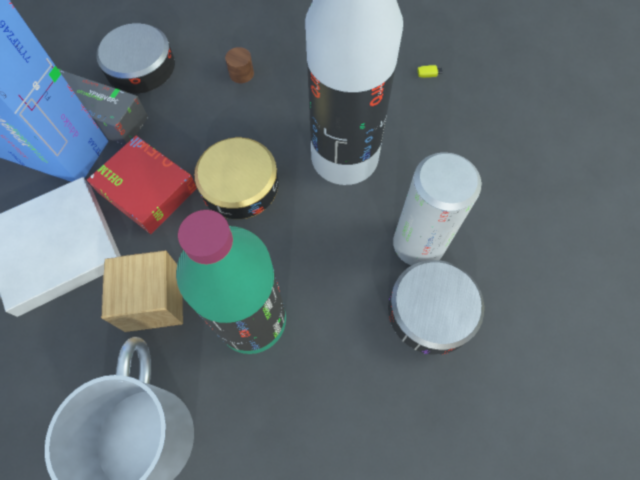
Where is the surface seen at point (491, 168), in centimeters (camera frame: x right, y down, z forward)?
(19.1, -8.0, 53.8)

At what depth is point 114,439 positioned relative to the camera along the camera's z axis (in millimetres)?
425

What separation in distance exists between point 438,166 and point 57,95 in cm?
36.2

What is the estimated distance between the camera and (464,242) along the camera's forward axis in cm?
50.2

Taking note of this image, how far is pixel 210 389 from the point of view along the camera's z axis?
0.446 m

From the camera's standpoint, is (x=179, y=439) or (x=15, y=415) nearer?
(x=179, y=439)

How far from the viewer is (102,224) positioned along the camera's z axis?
19.37 inches

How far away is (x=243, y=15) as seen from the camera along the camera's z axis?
0.635 meters

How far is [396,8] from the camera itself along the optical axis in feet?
1.176

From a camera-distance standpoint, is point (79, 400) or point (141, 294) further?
point (141, 294)

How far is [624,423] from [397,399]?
0.202m

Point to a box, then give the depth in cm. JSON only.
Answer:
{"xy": [143, 184], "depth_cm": 50.1}

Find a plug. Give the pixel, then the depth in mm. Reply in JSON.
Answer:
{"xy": [429, 71], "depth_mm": 583}

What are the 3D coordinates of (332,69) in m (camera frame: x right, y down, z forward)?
(0.010, -0.133, 0.376)

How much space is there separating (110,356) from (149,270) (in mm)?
98

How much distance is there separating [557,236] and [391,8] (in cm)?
29.9

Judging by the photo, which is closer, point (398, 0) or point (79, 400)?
point (79, 400)

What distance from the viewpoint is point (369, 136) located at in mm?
458

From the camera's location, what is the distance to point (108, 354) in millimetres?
459
